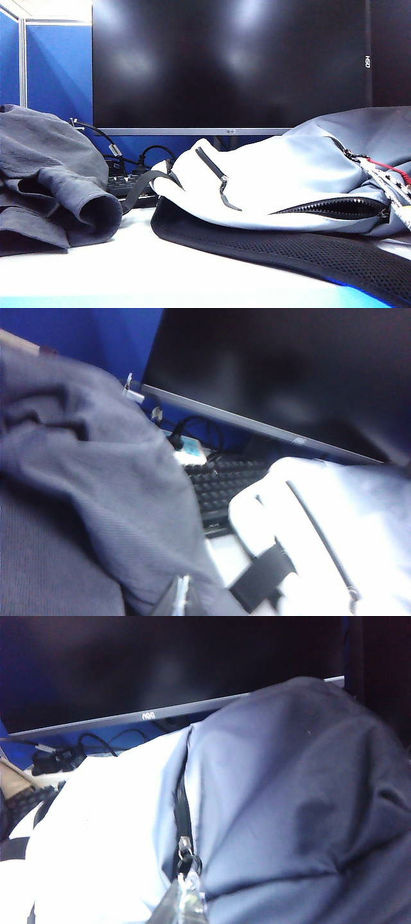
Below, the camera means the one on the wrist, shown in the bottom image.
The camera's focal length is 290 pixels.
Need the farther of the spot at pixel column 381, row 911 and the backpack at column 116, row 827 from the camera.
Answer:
backpack at column 116, row 827
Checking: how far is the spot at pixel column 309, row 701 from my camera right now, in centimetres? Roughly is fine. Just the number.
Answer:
28
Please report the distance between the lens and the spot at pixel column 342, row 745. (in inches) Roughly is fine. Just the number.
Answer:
9
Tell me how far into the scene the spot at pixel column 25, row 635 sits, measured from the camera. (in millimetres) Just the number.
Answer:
470
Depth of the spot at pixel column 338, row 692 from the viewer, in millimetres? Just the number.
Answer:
293
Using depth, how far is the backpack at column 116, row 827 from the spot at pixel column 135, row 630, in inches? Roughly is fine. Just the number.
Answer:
11
